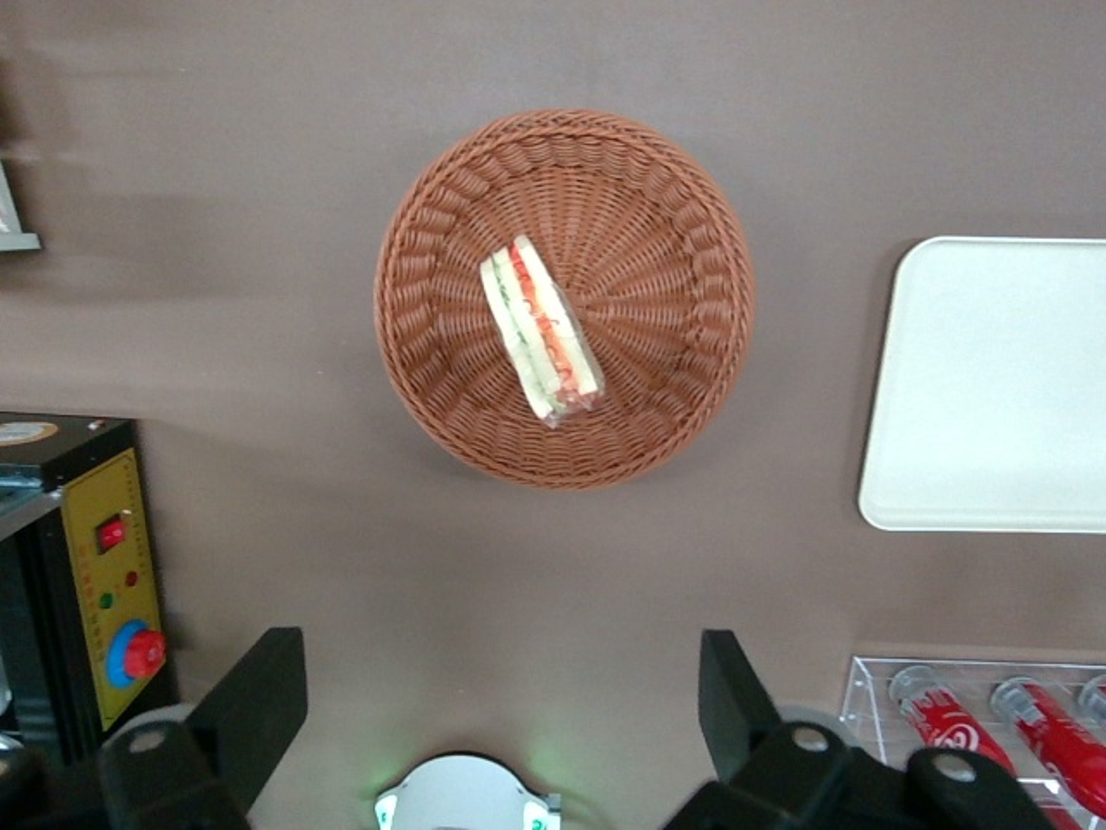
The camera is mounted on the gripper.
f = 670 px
1. Can the hand, opened 20 centimetres, get around the basket? True or false?
false
2. What's the camera's distance to the basket? A rough figure will do.
55 centimetres
3. Measure how far the basket near x=692, y=398 and the tray near x=994, y=389 are from each other. A rough figure will do.
28 centimetres
4. At what distance from the camera does the sandwich appear? A rough figure will do.
49 centimetres
